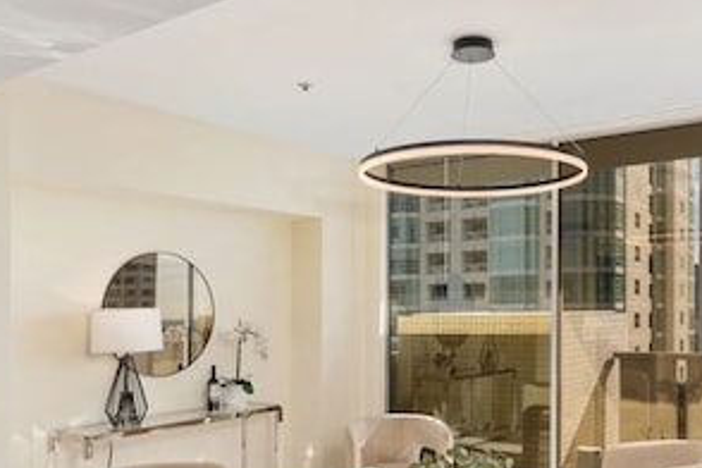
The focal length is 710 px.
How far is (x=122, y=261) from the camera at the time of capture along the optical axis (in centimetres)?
511

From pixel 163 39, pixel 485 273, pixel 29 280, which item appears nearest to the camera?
pixel 163 39

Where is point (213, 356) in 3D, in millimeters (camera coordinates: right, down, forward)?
(-1017, 959, 5571)

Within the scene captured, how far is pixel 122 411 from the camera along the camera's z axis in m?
4.77

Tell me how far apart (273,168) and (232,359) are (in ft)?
5.00

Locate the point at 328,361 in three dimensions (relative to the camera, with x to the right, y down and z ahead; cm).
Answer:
(-17, 109, 600)

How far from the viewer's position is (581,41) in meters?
3.53

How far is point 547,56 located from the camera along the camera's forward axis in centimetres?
375

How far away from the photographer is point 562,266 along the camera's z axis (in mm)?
5340

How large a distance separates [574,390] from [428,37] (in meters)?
3.00

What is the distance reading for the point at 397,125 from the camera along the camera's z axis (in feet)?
17.2

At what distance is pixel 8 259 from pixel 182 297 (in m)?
1.55

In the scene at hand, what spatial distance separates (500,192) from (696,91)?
5.00ft

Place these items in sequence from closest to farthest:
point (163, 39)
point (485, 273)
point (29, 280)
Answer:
point (163, 39) → point (29, 280) → point (485, 273)

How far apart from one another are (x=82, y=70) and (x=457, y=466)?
2.96 m

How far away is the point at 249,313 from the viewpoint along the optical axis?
19.3 ft

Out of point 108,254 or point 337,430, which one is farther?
point 337,430

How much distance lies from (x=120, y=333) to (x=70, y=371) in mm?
511

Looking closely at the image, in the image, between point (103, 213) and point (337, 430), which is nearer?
point (103, 213)

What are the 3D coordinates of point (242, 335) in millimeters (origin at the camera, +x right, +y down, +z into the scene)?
(-823, 818, 5724)

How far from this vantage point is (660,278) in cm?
477

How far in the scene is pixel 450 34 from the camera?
11.6 ft

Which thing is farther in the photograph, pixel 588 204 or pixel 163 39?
pixel 588 204
